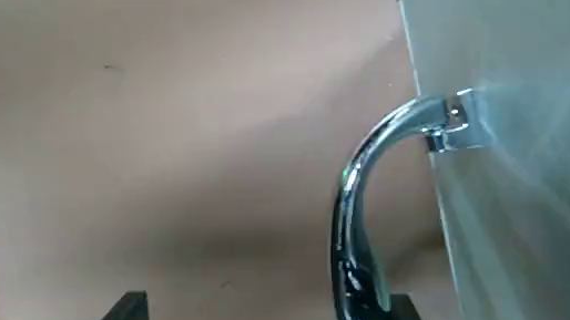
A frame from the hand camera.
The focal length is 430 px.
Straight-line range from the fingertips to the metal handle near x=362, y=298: 3.4 cm.
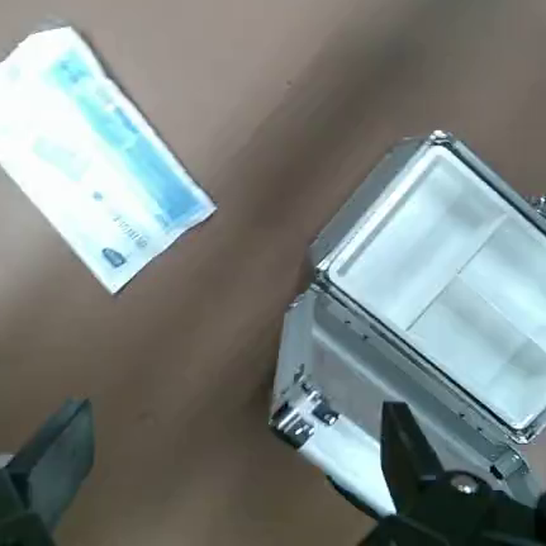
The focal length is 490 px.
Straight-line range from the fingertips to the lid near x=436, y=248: 33.8 cm.
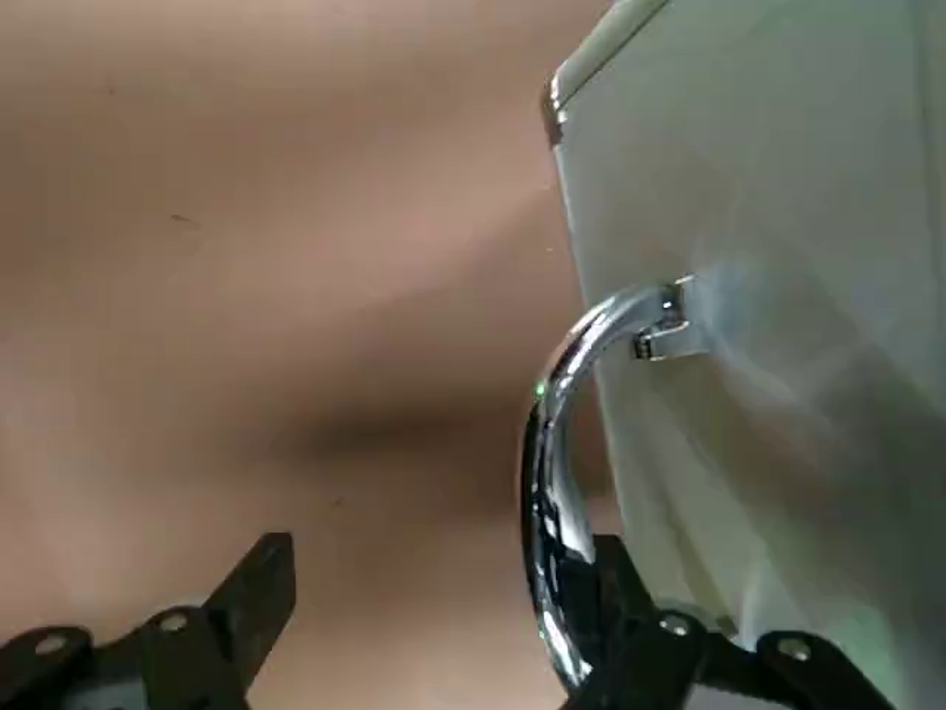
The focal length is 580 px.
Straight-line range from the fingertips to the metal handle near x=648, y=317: 9.5 cm.
